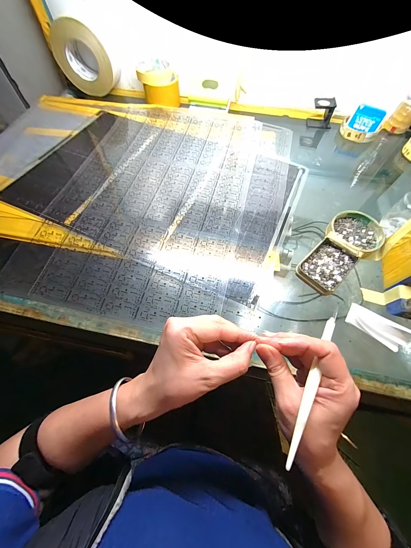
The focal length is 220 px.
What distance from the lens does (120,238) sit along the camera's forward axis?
0.356 metres

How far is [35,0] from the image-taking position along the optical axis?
47.2cm

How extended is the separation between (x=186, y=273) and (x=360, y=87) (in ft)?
2.103

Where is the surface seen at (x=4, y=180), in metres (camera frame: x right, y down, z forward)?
(-0.385, -0.180, 0.417)

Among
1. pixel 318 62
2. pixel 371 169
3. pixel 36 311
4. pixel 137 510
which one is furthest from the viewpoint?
pixel 371 169

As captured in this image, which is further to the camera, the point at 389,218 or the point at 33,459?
the point at 389,218

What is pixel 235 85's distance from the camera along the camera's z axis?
21.96 inches

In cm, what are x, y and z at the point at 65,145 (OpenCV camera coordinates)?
(-30.9, -28.3, 47.9)

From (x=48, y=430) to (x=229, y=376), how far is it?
198mm

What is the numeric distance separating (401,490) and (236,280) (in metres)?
1.639

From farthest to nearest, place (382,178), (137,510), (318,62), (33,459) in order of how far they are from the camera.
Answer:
(382,178), (318,62), (33,459), (137,510)

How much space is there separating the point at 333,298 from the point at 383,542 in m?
0.383

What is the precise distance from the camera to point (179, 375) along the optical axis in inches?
7.47

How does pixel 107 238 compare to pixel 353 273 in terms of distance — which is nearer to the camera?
pixel 107 238

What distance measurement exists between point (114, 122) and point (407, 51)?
666 mm

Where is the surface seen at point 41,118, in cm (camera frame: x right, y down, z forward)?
(-39.6, -37.4, 52.3)

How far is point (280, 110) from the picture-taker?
0.564 metres

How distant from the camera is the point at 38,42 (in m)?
0.642

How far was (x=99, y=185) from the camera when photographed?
41.8cm

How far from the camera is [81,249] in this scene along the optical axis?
1.146ft

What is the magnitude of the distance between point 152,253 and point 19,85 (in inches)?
34.58

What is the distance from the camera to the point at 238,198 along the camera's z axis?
405mm
